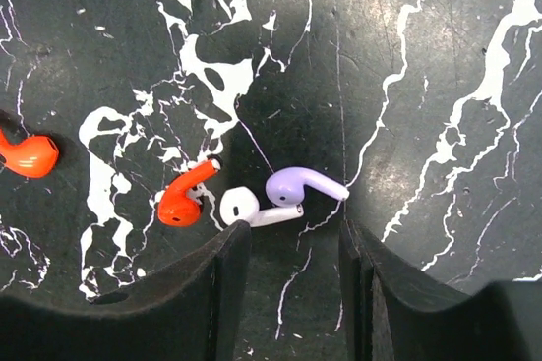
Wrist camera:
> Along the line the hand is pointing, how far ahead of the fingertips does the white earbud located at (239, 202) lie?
0.010 metres
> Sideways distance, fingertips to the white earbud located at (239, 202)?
Left 0.022 metres
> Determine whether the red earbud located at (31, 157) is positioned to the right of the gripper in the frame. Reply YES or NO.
NO
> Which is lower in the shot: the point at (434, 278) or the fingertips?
The point at (434, 278)
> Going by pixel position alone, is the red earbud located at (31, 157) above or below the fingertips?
Above
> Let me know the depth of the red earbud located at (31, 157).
0.142 metres
